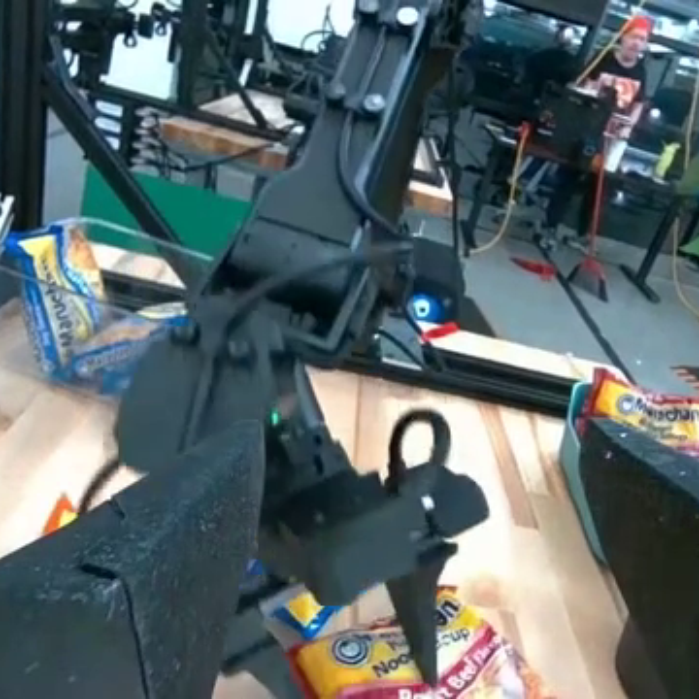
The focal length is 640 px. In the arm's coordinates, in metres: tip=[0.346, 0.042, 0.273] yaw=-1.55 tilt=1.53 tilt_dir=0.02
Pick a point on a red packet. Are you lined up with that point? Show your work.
Red packet: pixel (412, 659)
Going straight down, the gripper lands: below the picture
Offset right in the picture ≈ 0.064 m
Offset up in the picture ≈ 0.159 m
Picture right, in the arm's axes = (cos(yaw), sin(yaw)) = (cos(-1.55), sin(-1.55)) = (0.021, -1.000)
Picture up, in the arm's axes = (-sin(yaw), cos(yaw)) = (1.000, 0.021)
Move = offset right × picture right + offset up × picture up = 0.064 × (0.021, -1.000) + 0.159 × (1.000, 0.021) = (0.160, -0.061) m
Target = tip + move = (0.346, 0.042) + (0.160, -0.061) = (0.506, -0.019) m
Distance to move = √(0.160² + (-0.061)²) = 0.171 m
Lined up (within 0.02 m)? 0.171 ≥ 0.02, so no
